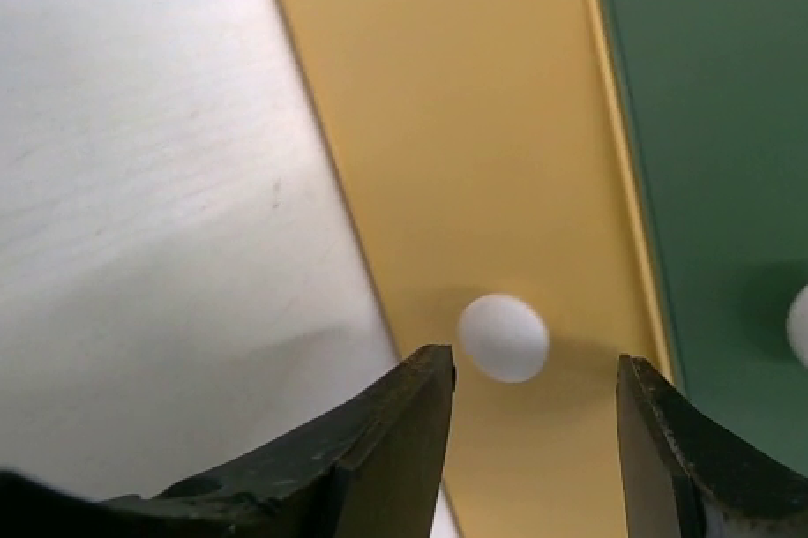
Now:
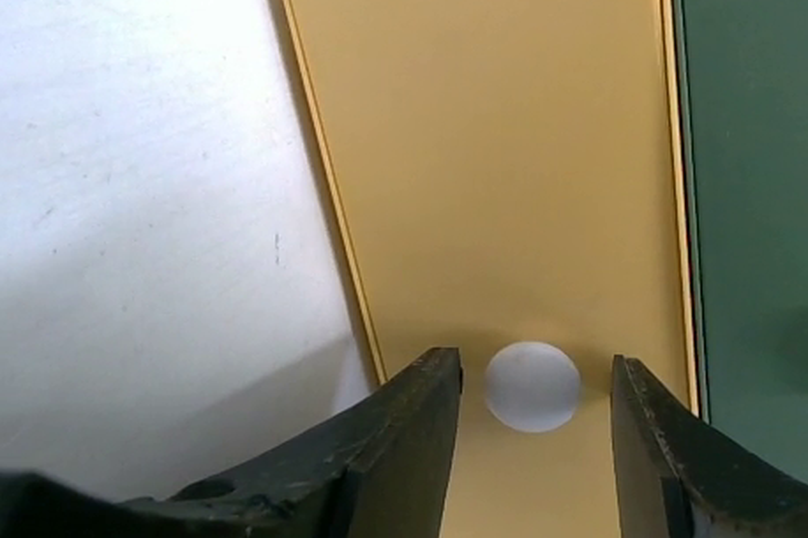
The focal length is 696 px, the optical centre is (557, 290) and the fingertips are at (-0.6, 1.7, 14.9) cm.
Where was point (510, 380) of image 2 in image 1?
[485, 330]
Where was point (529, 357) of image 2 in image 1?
[501, 310]
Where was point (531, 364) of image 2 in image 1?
[503, 316]
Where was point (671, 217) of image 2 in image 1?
[618, 185]
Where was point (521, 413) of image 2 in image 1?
[497, 363]
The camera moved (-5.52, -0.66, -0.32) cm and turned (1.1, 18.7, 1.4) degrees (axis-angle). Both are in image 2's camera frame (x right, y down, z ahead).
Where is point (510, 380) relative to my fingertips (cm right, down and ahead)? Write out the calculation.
Match in image 1: (485, 330)
Lens distortion: small
Corrected for the turn = (485, 330) rotated by (-1.1, -18.7, -1.4) degrees = (239, 353)
Shift in x = 239 − 510 = -271 px
Pixels from centre = 239 − 557 = -318 px
Depth = (focal length × move right − pixels from centre × move ahead) ÷ shift = (696 × (-5.52) − (-318) × (-0.32)) ÷ (-271) = (-3841.92 − 101.76) ÷ (-271) = -3943.68 ÷ (-271) = 14.6 cm
Right of the camera = (x − centre x) × depth ÷ focal length = (510 − 557) × 14.6 ÷ 696 = -1.0 cm
Down from the camera = (y − centre y) × depth ÷ focal length = (380 − 290) × 14.6 ÷ 696 = 1.9 cm
From the fingertips = (right, down, depth) − fingertips = (-1.0, 1.9, 14.6) − (-0.6, 1.7, 14.9) = (-0.4, 0.2, -0.3) cm
Is that point where the fingertips would close? yes
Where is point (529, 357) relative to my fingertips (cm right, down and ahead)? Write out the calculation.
Match in image 1: (501, 310)
Lens distortion: small
Corrected for the turn = (501, 310) rotated by (-1.1, -18.7, -1.4) degrees = (258, 330)
Shift in x = 258 − 529 = -271 px
Pixels from centre = 258 − 557 = -299 px
Depth = (focal length × move right − pixels from centre × move ahead) ÷ shift = (696 × (-5.52) − (-299) × (-0.32)) ÷ (-271) = (-3841.92 − 95.68) ÷ (-271) = -3937.6 ÷ (-271) = 14.5 cm
Right of the camera = (x − centre x) × depth ÷ focal length = (529 − 557) × 14.5 ÷ 696 = -0.6 cm
Down from the camera = (y − centre y) × depth ÷ focal length = (357 − 290) × 14.5 ÷ 696 = 1.4 cm
From the fingertips = (right, down, depth) − fingertips = (-0.6, 1.4, 14.5) − (-0.6, 1.7, 14.9) = (0.0, -0.3, -0.4) cm
Is that point where the fingertips would close? yes
